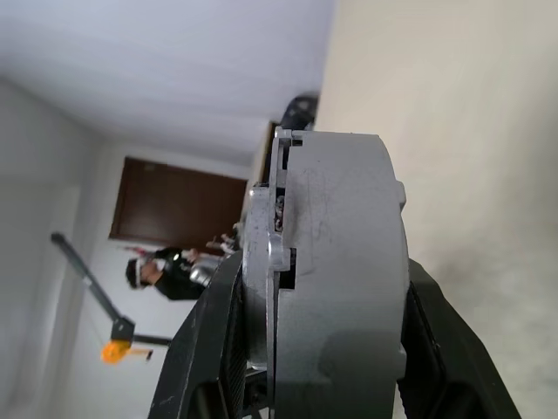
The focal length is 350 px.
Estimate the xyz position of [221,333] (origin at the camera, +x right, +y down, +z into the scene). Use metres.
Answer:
(-0.010, 0.023, 0.064)

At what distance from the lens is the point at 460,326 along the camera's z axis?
0.215 feet

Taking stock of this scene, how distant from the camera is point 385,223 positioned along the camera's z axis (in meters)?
0.070

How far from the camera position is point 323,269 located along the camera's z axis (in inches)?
2.60

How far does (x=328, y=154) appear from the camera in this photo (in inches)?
3.25

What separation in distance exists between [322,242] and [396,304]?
0.018m

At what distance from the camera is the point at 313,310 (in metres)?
0.064

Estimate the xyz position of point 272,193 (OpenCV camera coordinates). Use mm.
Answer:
(0, -3, 77)

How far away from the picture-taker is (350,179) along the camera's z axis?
7.7 centimetres

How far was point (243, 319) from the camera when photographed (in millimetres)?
76

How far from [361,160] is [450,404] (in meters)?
0.051

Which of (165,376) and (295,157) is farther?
(295,157)

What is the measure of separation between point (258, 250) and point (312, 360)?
0.026 metres

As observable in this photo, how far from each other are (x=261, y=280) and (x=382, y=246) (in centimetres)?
2.7

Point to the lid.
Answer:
[261, 262]

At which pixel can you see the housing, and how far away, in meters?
(339,262), 0.066 meters

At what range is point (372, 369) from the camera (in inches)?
2.54
